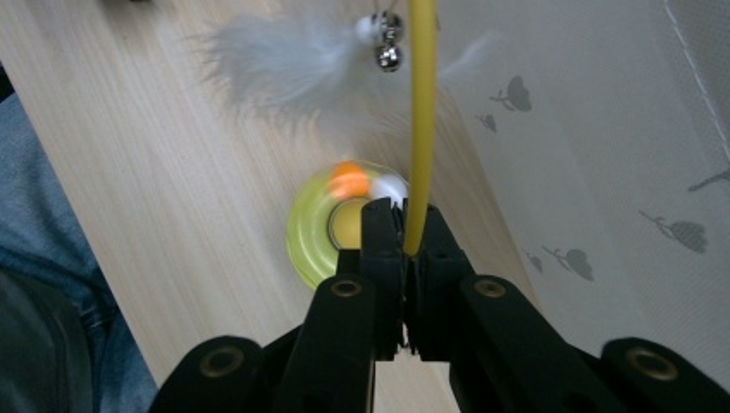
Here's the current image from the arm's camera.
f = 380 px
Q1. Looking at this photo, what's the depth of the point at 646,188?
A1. about 13.5 cm

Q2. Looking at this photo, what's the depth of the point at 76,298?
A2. about 29.4 cm

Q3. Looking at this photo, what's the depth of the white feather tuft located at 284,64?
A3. about 27.3 cm

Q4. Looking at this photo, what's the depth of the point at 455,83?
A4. about 25.8 cm

